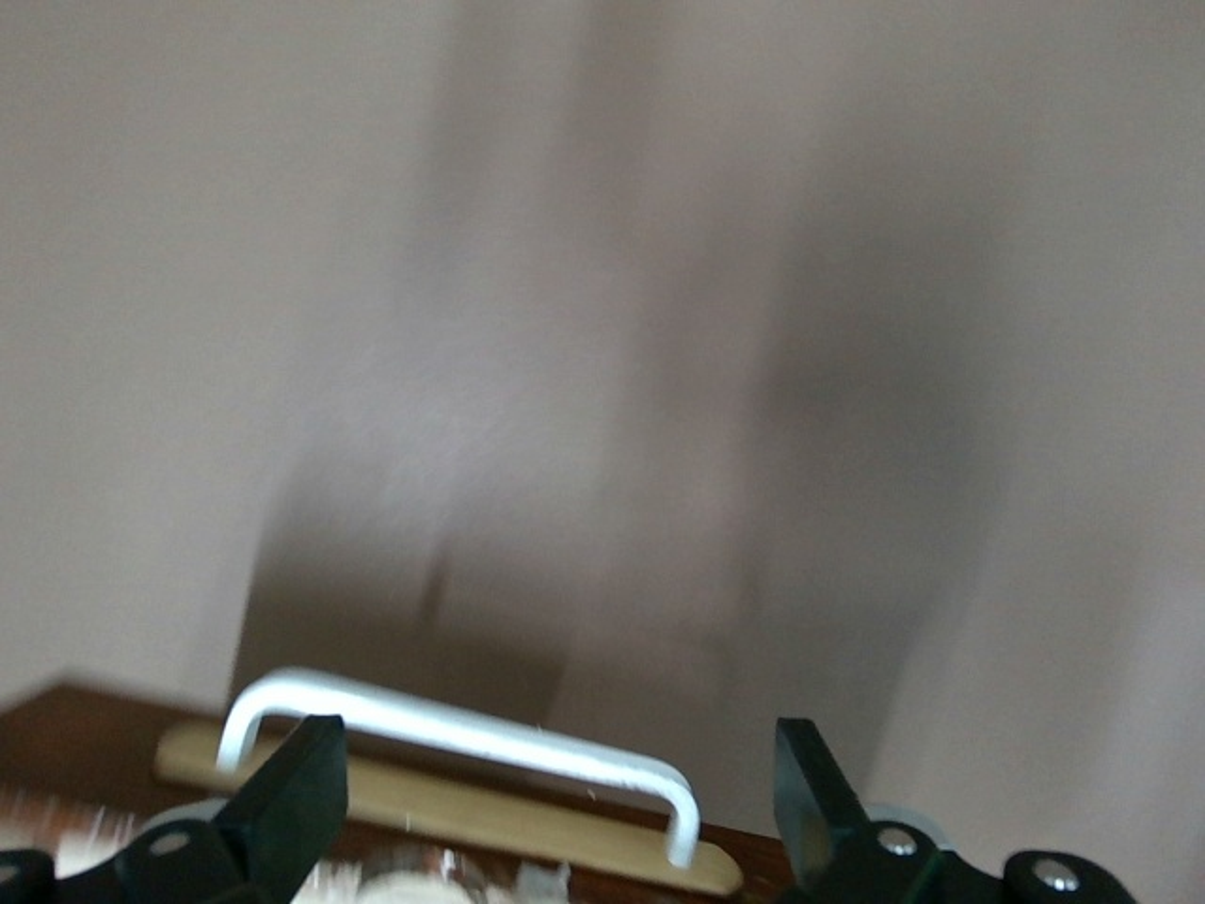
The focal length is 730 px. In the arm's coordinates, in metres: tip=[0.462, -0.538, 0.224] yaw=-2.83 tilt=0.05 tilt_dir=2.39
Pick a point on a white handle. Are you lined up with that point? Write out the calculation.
White handle: at (287, 692)
Spot straight below the gripper: (579, 519)
Error right in the picture ≈ -0.100 m
Error up in the picture ≈ -0.028 m
Picture right, in the arm's axes = (cos(yaw), sin(yaw)) = (cos(-2.83), sin(-2.83)) = (-0.952, -0.307)
Picture up, in the arm's axes = (-sin(yaw), cos(yaw)) = (0.307, -0.952)
Move = error right * picture right + error up * picture up = -0.100 * (-0.952, -0.307) + (-0.028) * (0.307, -0.952) = (0.087, 0.057) m
Goal = tip + move = (0.462, -0.538) + (0.087, 0.057) = (0.549, -0.481) m
Distance to move = sqrt(0.087^2 + 0.057^2) = 0.104 m
Lined up (within 0.02 m)? 0.104 >= 0.02, so no
